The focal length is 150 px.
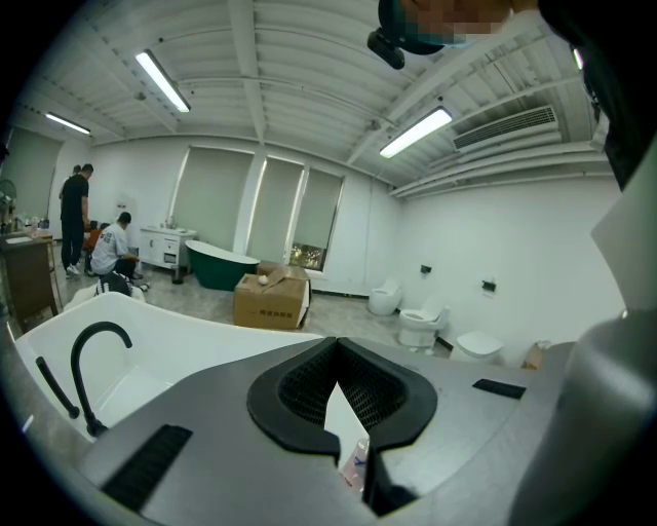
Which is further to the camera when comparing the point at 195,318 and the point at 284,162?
the point at 284,162

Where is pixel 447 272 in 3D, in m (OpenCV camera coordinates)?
(1.755, 0.151, 2.057)

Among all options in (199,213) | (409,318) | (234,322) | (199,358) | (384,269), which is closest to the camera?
(199,358)

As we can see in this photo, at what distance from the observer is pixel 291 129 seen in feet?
6.812

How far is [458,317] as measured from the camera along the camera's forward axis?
1734mm

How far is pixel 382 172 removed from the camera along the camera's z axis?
2757mm

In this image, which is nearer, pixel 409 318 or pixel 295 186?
pixel 409 318

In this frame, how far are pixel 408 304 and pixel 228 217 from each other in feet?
12.165

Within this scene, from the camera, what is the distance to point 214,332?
0.617m

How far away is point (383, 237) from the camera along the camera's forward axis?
10.689 feet

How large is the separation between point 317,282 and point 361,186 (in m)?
2.173

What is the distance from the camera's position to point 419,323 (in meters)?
1.699

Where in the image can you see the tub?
(175,329)

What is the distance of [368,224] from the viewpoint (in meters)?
3.148

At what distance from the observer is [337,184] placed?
9.579 feet

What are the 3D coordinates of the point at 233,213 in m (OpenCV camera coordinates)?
(-1.821, -0.921, 2.525)

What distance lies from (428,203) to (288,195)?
264.9 cm

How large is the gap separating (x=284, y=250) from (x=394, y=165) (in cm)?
262.6
